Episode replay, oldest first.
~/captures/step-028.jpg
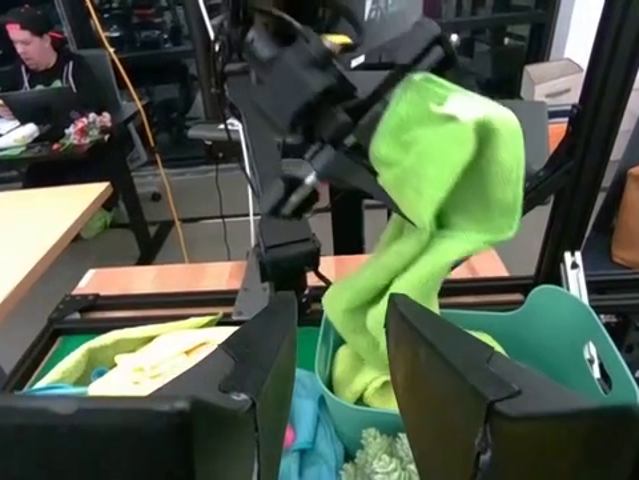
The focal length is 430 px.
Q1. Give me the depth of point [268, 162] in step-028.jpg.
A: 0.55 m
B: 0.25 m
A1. A

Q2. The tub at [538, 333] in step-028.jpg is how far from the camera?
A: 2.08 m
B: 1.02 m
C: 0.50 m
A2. C

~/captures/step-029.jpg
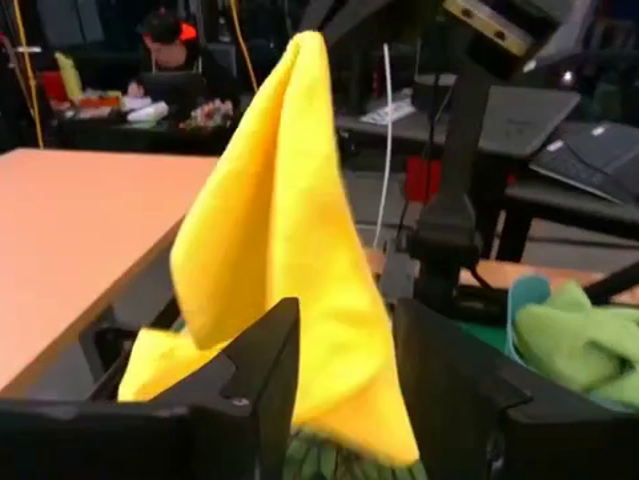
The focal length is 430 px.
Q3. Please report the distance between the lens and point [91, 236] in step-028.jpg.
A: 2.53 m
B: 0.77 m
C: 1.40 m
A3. A

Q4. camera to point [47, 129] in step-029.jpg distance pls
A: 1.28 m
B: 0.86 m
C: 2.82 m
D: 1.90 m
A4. D

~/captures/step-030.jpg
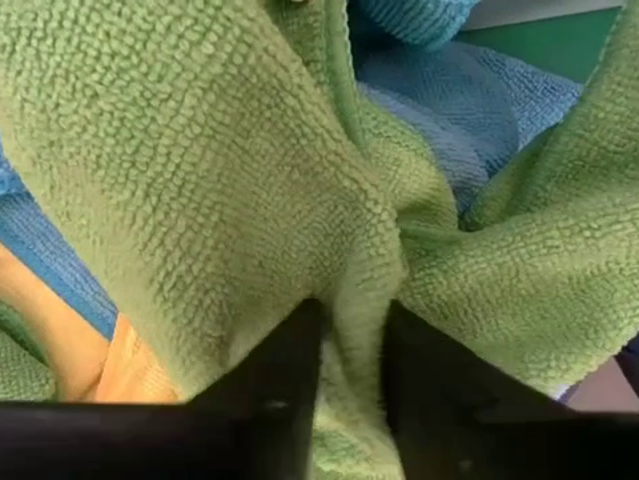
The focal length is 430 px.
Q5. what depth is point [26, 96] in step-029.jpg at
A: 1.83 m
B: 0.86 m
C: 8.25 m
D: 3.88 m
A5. A

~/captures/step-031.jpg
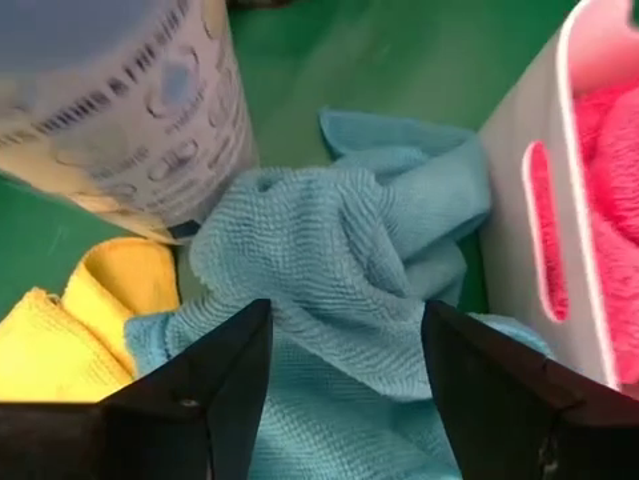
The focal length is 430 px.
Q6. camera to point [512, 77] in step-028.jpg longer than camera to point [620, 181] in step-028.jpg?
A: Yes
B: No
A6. A

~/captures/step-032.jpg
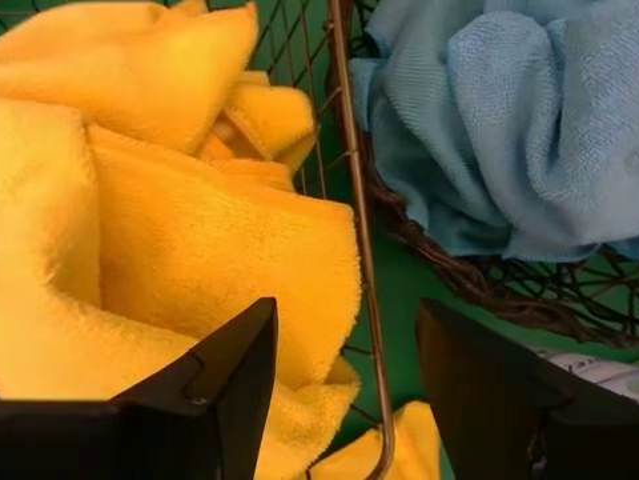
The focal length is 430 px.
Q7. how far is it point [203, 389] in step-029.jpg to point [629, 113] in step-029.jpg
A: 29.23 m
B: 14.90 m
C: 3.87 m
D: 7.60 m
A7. C

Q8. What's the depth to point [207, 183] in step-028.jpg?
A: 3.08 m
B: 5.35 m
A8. A

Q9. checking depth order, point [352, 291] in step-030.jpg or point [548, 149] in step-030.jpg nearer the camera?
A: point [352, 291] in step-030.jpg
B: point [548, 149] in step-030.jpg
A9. A

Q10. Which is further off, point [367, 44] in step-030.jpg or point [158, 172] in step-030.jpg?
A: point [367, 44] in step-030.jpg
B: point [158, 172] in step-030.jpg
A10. A

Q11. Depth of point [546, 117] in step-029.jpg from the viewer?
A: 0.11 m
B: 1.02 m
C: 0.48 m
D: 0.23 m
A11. B

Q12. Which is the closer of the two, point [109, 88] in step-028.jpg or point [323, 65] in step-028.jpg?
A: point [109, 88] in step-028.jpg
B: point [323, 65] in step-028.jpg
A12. B

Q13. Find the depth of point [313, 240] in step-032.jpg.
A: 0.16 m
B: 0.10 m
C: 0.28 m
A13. A

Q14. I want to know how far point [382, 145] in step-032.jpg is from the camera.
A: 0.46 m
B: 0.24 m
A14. B

